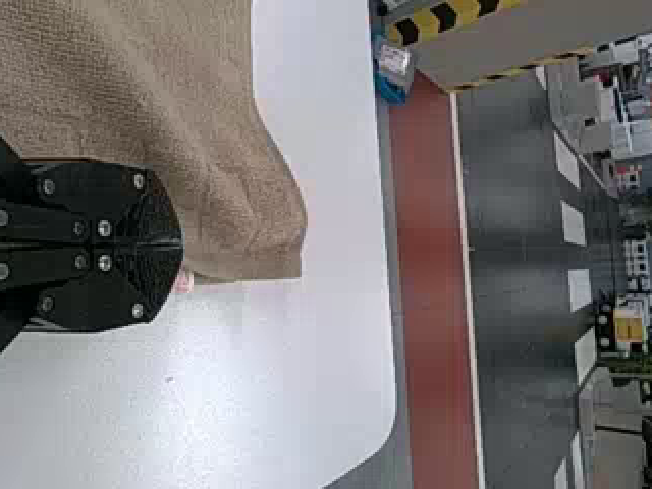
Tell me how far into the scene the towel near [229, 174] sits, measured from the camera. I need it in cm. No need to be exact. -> 23 centimeters.
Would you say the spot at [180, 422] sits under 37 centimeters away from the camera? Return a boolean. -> True
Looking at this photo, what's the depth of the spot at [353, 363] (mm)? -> 344 millimeters.
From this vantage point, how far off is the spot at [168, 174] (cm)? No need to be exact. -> 21 centimeters.
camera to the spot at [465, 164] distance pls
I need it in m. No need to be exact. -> 2.99 meters.
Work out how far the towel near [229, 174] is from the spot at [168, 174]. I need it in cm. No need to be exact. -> 3 centimeters.
